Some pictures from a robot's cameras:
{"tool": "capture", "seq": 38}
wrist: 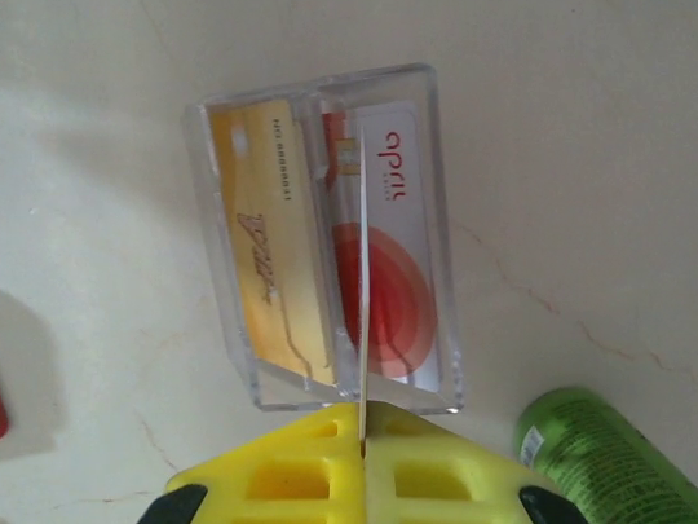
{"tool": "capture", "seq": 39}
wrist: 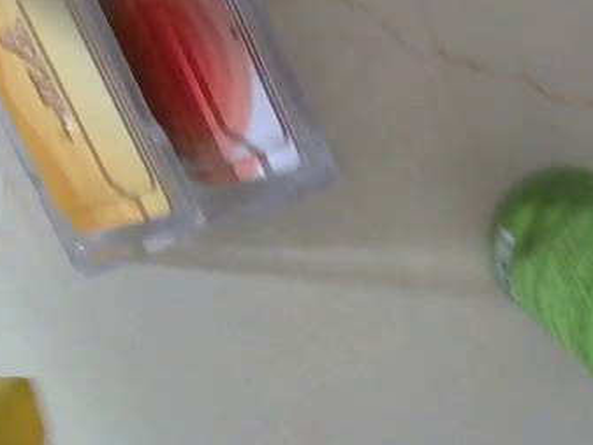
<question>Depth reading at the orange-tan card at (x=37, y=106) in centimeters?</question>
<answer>18.2 cm</answer>
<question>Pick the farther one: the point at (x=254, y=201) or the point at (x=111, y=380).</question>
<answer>the point at (x=111, y=380)</answer>
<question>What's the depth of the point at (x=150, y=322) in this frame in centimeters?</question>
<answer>22.1 cm</answer>
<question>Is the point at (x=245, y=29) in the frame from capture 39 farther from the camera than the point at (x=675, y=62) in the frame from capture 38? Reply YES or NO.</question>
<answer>NO</answer>
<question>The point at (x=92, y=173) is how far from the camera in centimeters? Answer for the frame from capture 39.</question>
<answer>17.9 cm</answer>
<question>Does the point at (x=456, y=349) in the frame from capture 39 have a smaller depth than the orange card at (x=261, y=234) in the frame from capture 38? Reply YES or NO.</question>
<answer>NO</answer>
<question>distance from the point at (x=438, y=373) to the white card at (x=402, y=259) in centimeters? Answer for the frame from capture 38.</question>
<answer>3.7 cm</answer>
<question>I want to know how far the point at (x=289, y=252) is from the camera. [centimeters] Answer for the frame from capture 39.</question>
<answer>21.7 cm</answer>
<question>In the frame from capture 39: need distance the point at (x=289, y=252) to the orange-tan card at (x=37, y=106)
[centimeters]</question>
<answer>8.4 cm</answer>
